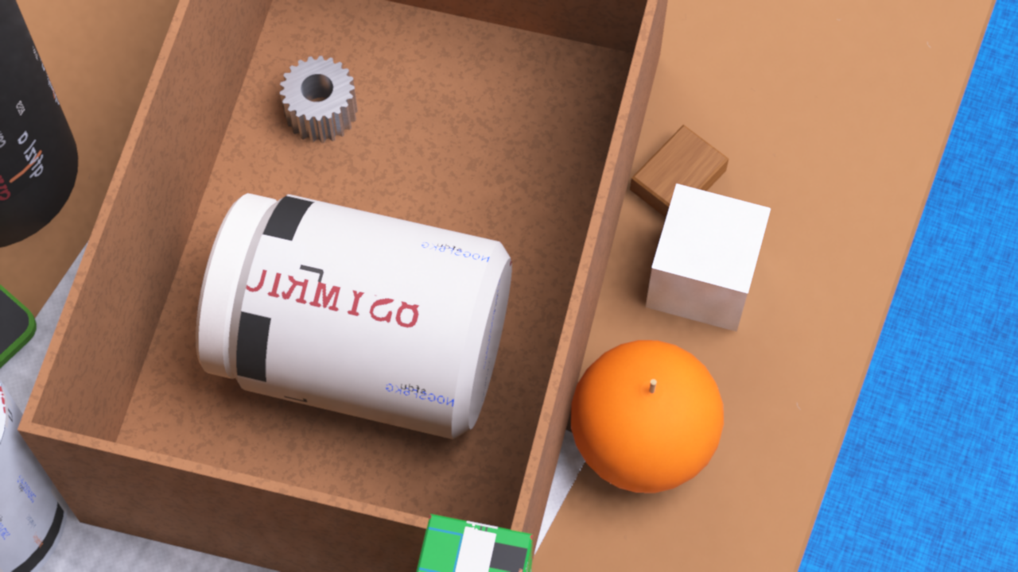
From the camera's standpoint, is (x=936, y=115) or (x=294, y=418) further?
(x=936, y=115)

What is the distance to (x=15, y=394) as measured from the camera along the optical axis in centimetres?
87.8

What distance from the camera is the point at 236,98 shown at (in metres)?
0.937

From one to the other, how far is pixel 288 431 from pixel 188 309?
0.078m

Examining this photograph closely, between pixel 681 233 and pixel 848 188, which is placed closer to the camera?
pixel 681 233

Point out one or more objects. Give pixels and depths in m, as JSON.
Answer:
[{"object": "block", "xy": [679, 168], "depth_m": 0.912}]

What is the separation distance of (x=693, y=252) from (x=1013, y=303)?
0.824m

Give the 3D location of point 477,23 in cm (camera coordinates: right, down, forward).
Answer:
(-1.6, -13.2, 95.7)

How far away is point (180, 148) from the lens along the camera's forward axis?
2.829 ft

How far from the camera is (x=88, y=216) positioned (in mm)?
918

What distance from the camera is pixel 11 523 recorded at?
783mm

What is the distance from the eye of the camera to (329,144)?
0.929 meters

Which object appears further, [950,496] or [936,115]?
[950,496]

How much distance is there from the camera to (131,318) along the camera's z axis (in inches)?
33.31

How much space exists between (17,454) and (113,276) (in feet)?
0.290

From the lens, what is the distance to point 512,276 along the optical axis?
90.0 cm

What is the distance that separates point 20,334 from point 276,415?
0.411 feet

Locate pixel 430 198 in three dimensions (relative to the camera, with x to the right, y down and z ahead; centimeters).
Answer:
(-3.8, -4.2, 91.7)
